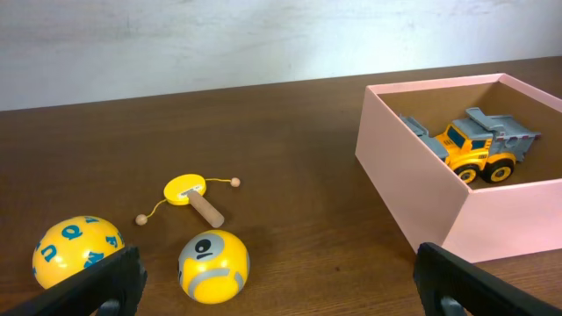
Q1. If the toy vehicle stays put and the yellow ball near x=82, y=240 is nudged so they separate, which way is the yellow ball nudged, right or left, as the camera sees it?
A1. left

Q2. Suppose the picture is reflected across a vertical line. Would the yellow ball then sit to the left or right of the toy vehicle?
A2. right

